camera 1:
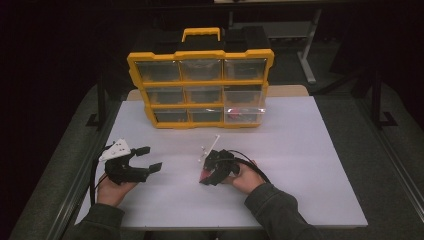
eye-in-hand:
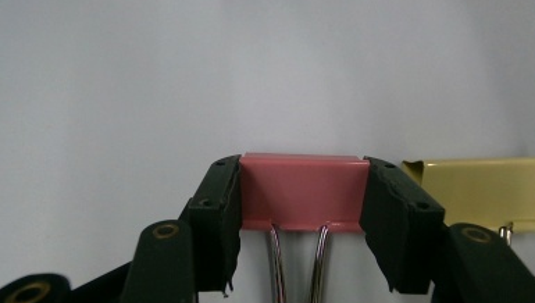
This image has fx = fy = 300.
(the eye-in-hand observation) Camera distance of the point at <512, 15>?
13.5 centimetres
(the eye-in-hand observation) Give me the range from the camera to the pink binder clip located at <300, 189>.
8.9 centimetres
